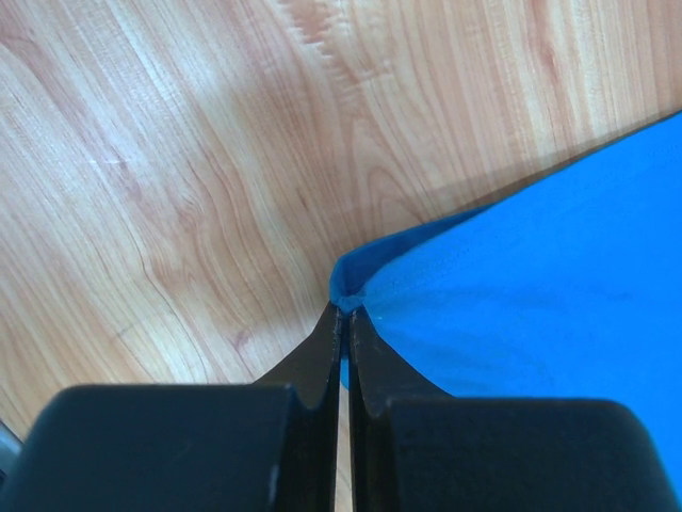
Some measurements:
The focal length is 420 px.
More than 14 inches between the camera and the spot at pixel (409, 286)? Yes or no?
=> no
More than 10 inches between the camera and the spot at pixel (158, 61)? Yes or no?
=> no
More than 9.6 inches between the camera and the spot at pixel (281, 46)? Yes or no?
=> no
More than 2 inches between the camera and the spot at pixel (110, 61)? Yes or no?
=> yes
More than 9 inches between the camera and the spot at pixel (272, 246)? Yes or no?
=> no
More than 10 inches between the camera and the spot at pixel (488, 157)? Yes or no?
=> no
